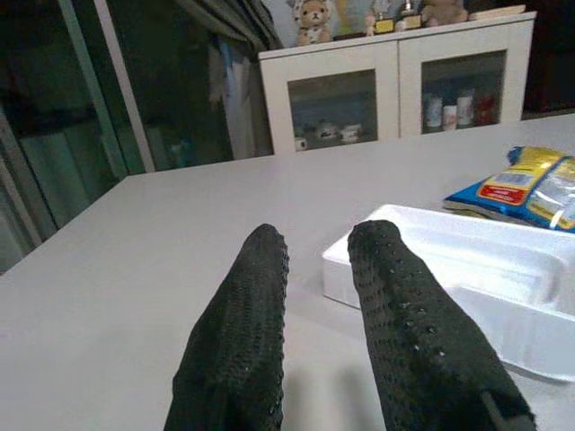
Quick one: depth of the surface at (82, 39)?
~122.8 centimeters
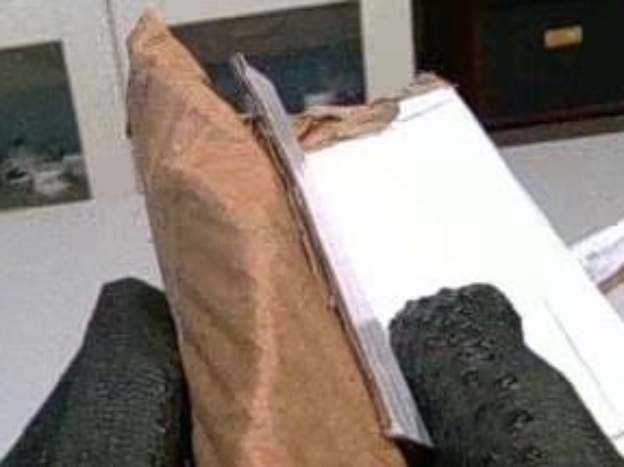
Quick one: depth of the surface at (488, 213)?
~14.8 centimeters
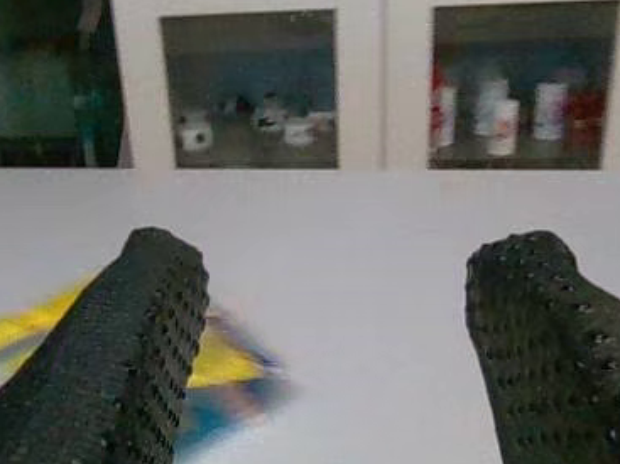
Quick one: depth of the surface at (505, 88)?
~98.7 centimeters
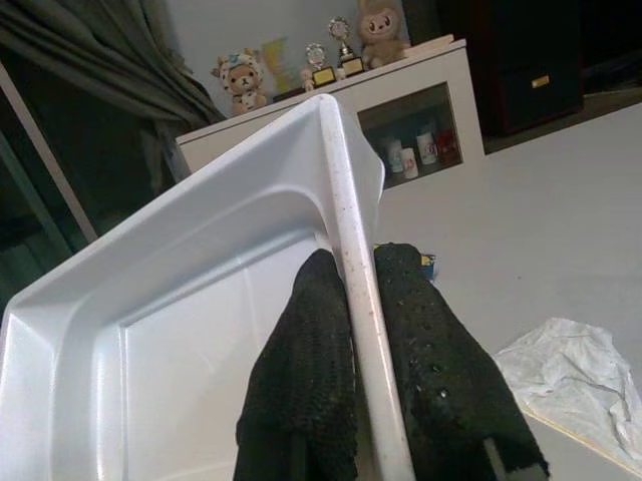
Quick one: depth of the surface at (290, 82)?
~119.1 centimeters
